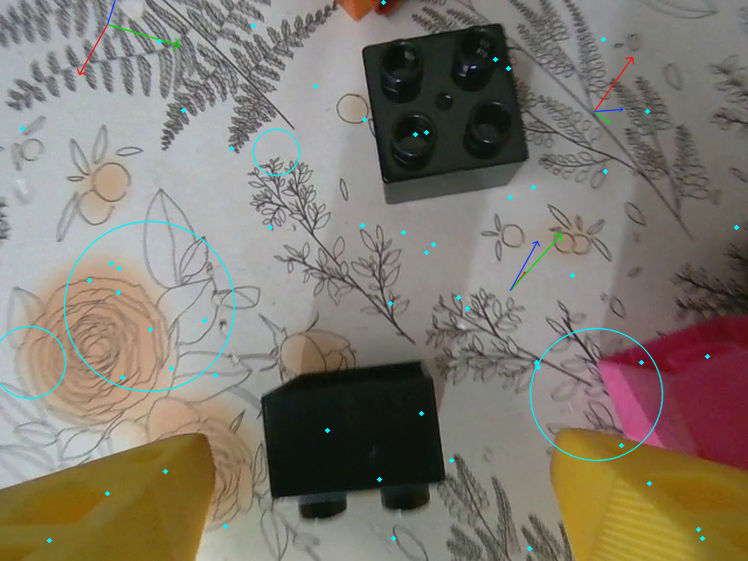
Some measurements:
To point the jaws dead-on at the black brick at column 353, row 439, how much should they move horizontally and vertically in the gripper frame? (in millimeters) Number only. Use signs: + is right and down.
[-5, -12]

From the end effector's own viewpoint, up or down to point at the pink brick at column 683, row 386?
up

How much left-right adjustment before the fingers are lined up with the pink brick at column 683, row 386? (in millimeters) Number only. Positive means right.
53

